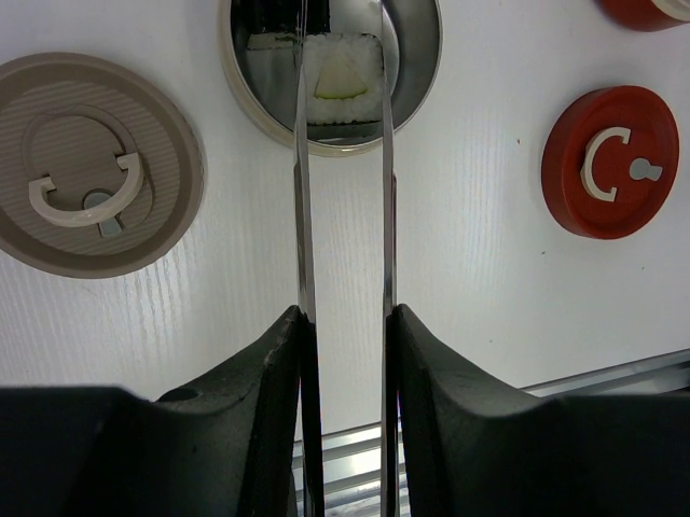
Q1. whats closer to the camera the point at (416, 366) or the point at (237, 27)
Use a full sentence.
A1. Measured from the camera, the closer of the point at (416, 366) and the point at (237, 27) is the point at (416, 366).

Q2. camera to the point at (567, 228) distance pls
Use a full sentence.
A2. From the lens, the point at (567, 228) is about 33.7 centimeters away.

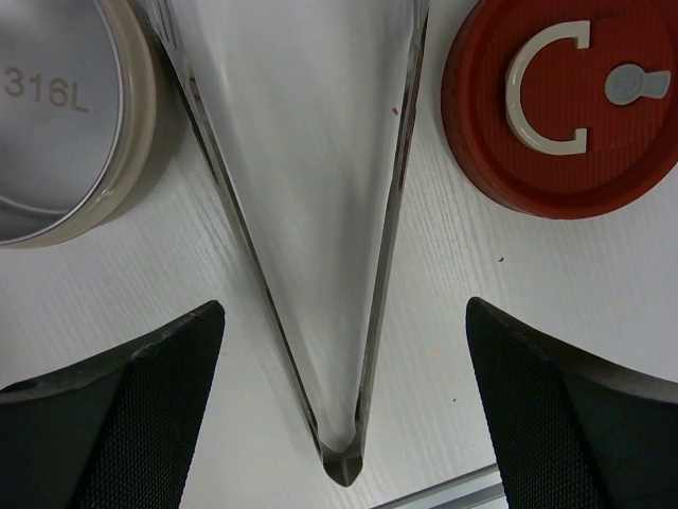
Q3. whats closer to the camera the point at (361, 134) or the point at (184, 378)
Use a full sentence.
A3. Measured from the camera, the closer of the point at (361, 134) and the point at (184, 378) is the point at (184, 378).

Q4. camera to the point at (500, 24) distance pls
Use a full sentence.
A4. From the lens, the point at (500, 24) is about 17.8 centimeters away.

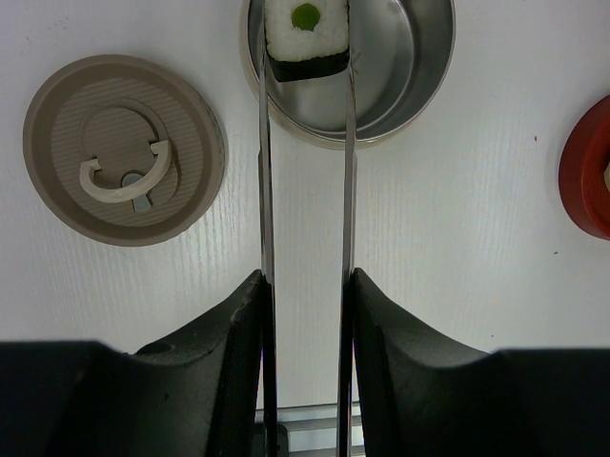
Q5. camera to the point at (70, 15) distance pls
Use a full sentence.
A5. From the lens, the point at (70, 15) is about 22.0 centimeters away.

